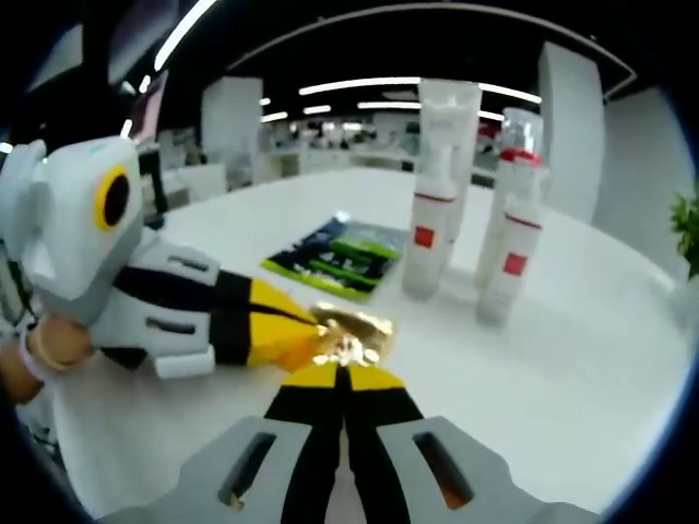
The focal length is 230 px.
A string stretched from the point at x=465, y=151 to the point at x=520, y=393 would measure 195 millimeters.
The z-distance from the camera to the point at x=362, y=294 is 193 millimeters.
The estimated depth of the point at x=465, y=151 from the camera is 167 millimeters.
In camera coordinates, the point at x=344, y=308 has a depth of 180 millimeters.
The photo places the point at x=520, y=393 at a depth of 100 millimeters.
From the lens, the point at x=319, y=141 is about 4247 millimeters away.
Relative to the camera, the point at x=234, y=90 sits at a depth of 3123 millimeters.
